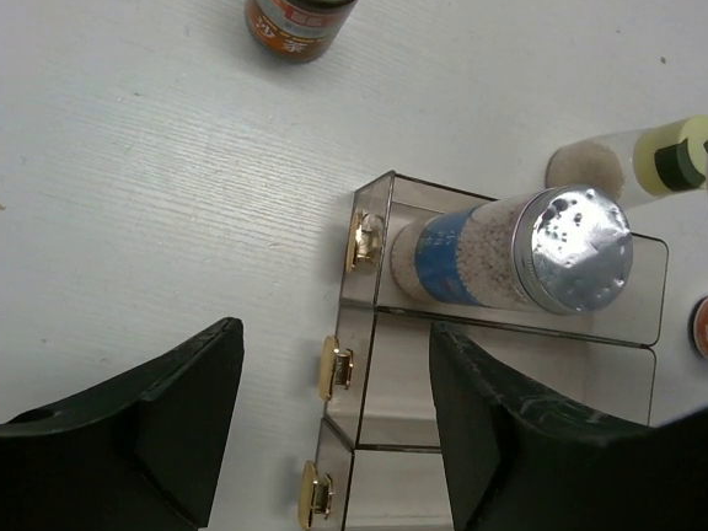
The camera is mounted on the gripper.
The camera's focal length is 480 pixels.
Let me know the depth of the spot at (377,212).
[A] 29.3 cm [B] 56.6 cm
[A] 29.3 cm

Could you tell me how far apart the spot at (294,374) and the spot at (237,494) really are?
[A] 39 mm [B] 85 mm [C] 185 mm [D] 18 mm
[B] 85 mm

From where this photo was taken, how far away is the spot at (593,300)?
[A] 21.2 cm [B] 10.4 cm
[A] 21.2 cm

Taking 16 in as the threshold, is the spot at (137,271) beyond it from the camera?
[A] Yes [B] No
[B] No

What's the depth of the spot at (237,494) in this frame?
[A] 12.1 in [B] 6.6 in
[A] 12.1 in

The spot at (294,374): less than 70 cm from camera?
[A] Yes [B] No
[A] Yes

